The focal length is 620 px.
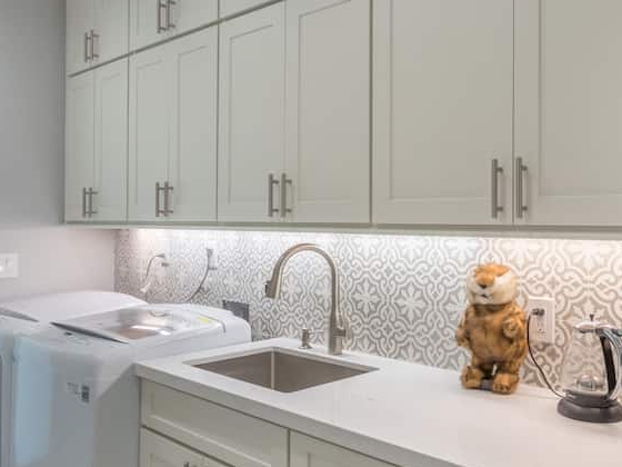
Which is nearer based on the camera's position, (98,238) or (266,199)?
(266,199)

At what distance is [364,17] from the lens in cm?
174

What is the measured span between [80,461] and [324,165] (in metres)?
1.21

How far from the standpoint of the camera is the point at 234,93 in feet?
7.24

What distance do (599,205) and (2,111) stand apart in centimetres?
280

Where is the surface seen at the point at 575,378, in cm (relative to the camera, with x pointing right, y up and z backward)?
(71, -39, -161)

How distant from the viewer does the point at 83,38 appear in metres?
3.09

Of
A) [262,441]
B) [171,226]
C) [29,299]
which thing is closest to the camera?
[262,441]

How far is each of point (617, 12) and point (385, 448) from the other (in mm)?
1032

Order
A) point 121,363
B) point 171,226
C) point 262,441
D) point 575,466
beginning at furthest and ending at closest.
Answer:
point 171,226 → point 121,363 → point 262,441 → point 575,466

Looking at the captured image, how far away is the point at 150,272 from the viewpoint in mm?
3222

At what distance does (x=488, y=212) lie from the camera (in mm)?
1459

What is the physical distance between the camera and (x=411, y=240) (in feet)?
6.64

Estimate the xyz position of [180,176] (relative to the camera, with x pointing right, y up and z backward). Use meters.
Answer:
(-0.51, 0.23, -2.49)

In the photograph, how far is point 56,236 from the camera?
3254mm

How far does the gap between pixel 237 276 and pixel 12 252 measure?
46.1 inches

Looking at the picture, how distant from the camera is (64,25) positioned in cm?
328

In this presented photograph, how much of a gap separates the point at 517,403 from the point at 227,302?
1.48 m

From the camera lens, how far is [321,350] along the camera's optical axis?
7.23 feet

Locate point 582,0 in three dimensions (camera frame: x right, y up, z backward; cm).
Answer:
(59, 51, -129)

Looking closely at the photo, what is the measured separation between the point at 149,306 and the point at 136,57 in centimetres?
107

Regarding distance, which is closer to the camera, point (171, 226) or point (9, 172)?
point (171, 226)
